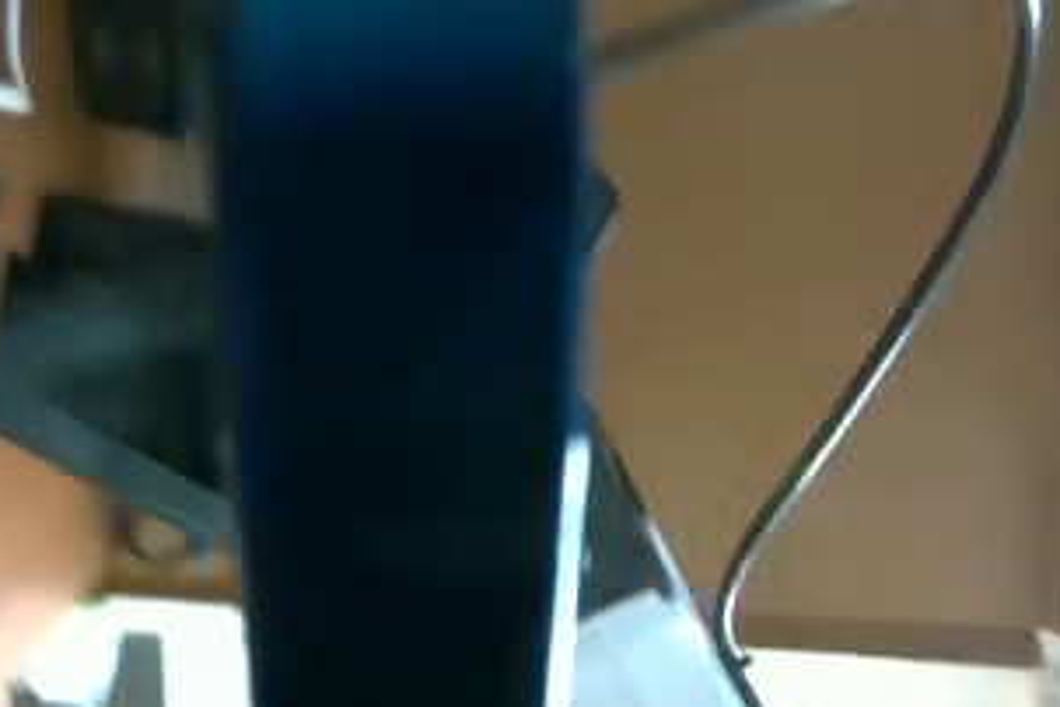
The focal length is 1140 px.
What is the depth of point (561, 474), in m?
0.057
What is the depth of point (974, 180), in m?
0.851
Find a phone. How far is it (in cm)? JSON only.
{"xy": [404, 323], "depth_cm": 5.3}
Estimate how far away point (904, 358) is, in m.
0.876
